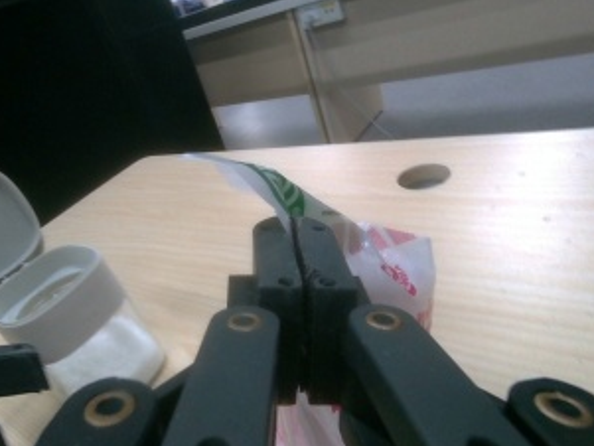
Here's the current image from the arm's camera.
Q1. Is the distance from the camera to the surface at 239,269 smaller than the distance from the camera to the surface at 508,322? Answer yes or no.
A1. no

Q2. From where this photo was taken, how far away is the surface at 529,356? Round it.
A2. ~25 centimetres

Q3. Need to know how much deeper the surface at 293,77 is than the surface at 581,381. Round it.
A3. ~156 centimetres

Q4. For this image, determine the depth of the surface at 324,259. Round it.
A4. ~9 centimetres

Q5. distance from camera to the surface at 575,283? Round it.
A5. ~29 centimetres

